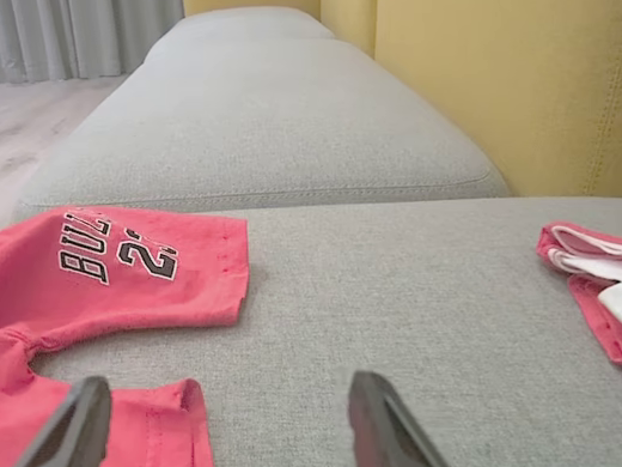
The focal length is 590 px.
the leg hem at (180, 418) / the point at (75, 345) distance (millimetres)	81
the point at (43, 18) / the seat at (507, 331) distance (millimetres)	3811
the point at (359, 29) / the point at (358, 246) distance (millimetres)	1482
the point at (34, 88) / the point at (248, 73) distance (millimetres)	2754
